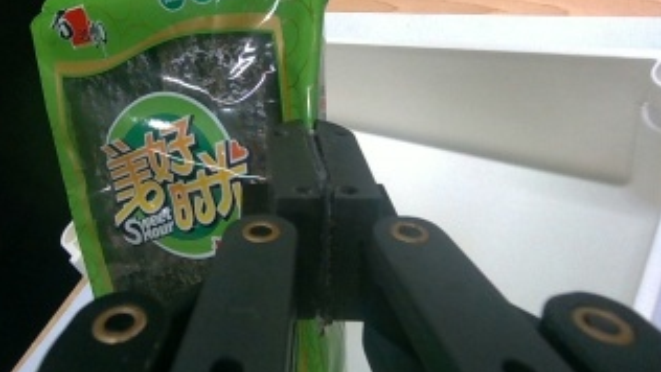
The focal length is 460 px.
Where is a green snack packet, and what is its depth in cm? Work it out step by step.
Position in the image: (178, 47)
Endpoints: (50, 124), (319, 70)
Size in the image = sqrt((319 - 50)^2 + (124 - 70)^2) = 274 px
Real size: about 8.1 cm
Distance from the camera = focal length * real size / size in the image = 460 * 8.1 / 274 = 13.6 cm
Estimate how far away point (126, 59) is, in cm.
12.8
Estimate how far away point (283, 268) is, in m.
0.063
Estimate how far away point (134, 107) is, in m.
0.129
